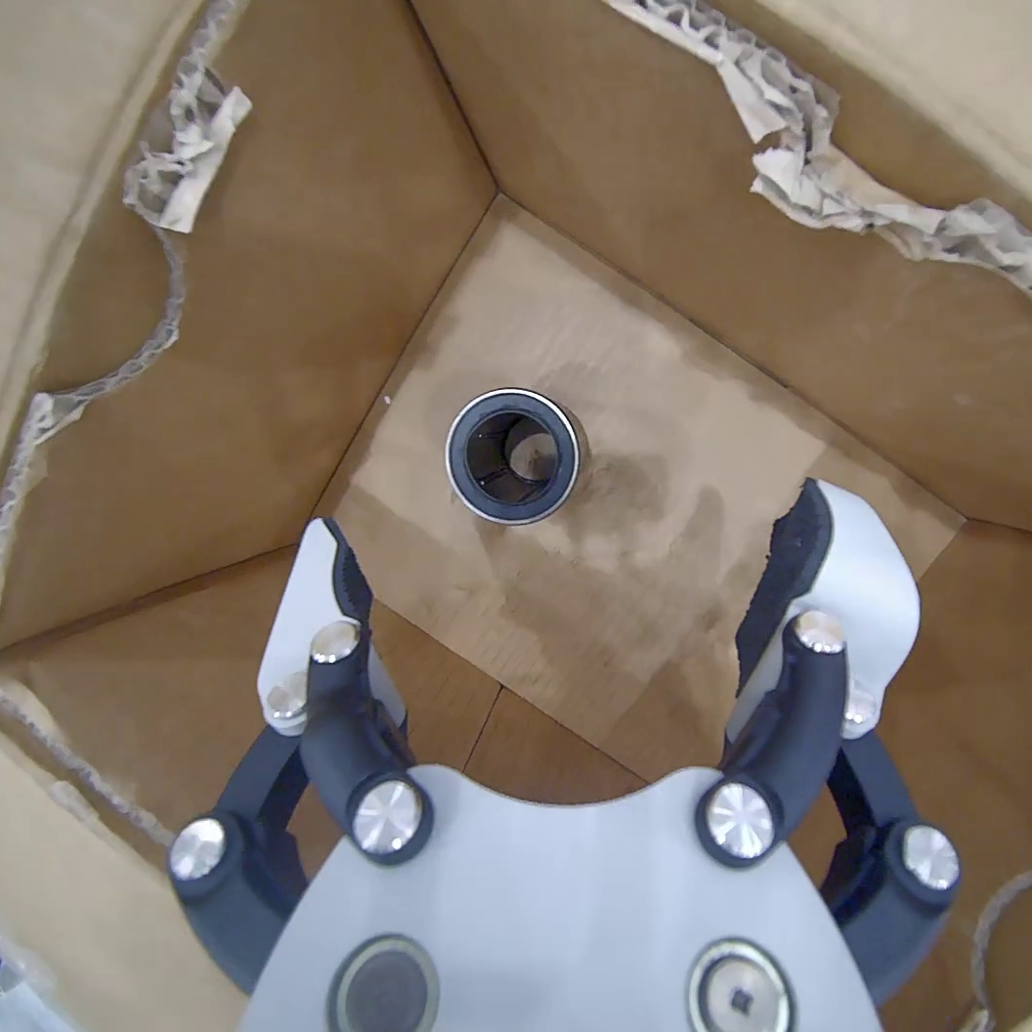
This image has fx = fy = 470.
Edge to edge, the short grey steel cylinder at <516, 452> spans 2.0 in.
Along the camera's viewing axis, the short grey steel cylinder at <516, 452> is 9.5 in out.
